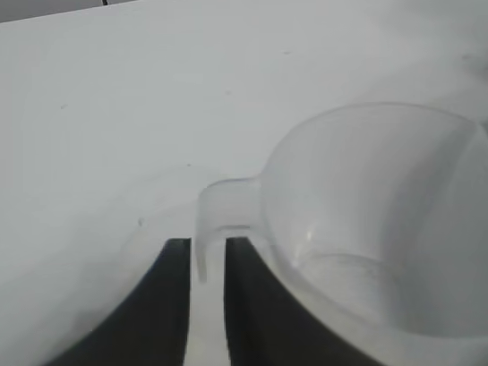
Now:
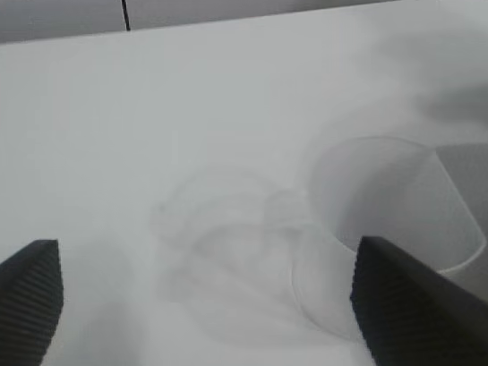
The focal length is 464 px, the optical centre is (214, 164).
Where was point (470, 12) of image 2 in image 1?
out of view
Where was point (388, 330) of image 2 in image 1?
on the gripper
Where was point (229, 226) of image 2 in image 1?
hidden
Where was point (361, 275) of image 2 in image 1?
on the gripper
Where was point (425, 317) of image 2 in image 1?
on the gripper
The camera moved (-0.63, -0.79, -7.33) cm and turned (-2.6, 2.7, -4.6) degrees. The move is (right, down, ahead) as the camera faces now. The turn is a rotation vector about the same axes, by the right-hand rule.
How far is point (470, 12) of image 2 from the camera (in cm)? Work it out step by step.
Same point in image 1: out of view, so can't triangulate
Depth ≈ 48.3 cm
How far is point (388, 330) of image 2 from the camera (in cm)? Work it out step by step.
Same point in image 1: it moves with the camera, so can't triangulate
Depth ≈ 10.6 cm
